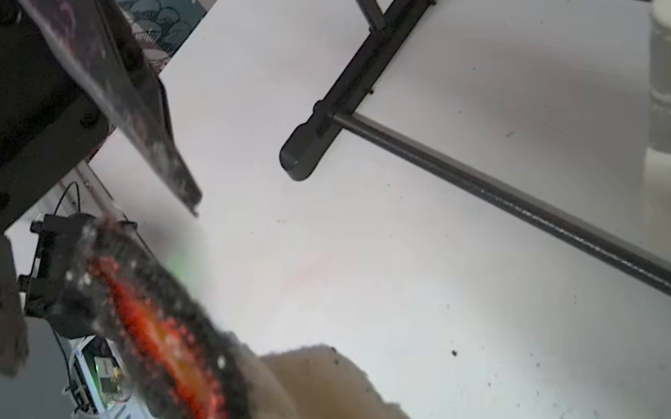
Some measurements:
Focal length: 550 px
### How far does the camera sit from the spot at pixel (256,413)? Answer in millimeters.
90 millimeters or so.

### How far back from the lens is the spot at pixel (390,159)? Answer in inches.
Maybe 20.3 inches.

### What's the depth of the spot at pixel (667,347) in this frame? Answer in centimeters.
39.3 centimeters, roughly.

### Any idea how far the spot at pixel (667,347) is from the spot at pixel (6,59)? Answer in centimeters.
It comes to 39.3 centimeters.

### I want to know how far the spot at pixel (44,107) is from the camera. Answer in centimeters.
That's 16.9 centimeters.

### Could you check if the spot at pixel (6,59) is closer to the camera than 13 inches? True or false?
true

